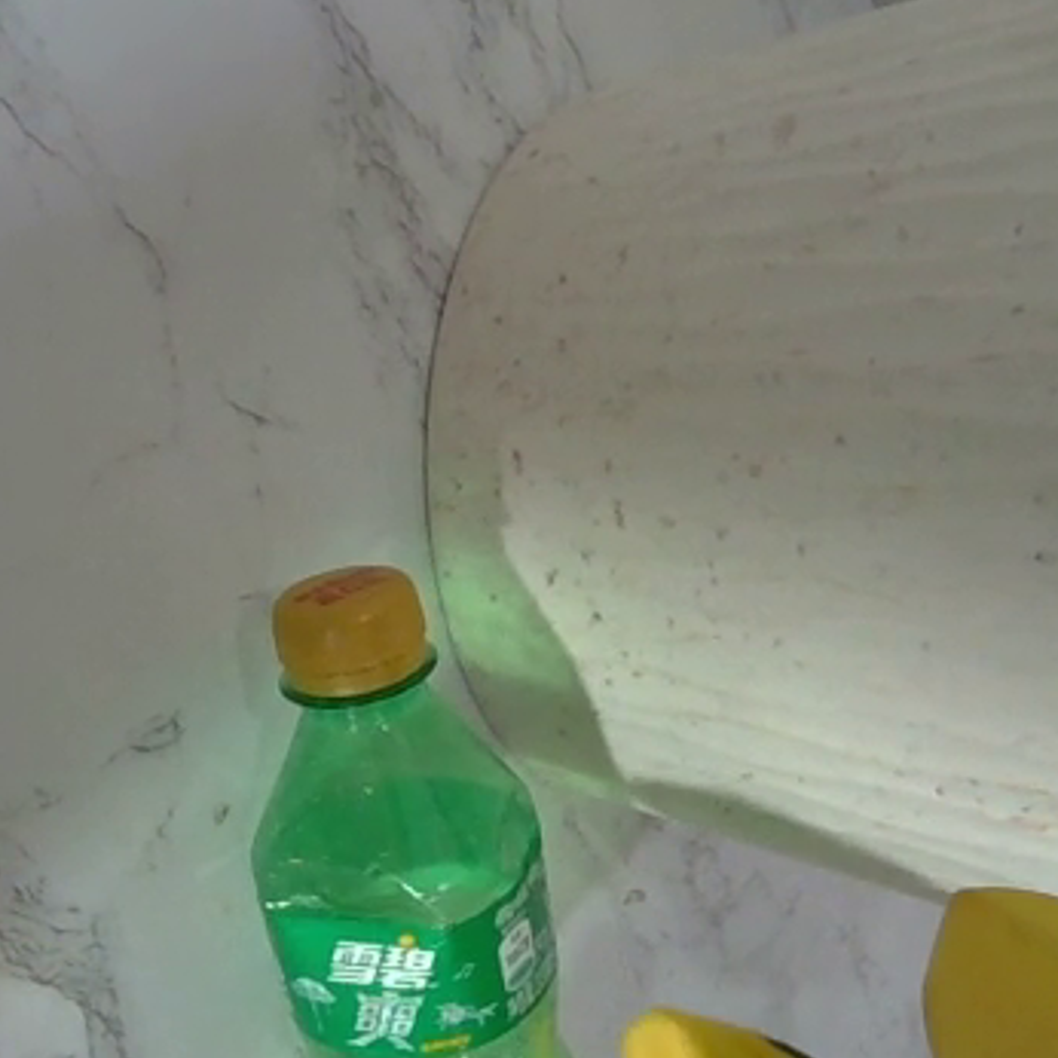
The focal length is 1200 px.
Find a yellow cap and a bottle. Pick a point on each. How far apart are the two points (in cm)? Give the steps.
Yellow cap: pixel (350, 628), depth ≈ 22.9 cm
Bottle: pixel (395, 851), depth ≈ 23.4 cm
Offset across the image ≈ 4.5 cm
Depth offset = 23.4 − 22.9 = 0.5 cm
Distance = √(offset across the image² + depth offset²) = √(4.5² + 0.5²) = 4.5 cm
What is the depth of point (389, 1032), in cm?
24.3
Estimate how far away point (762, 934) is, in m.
0.505
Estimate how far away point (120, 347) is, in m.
0.232
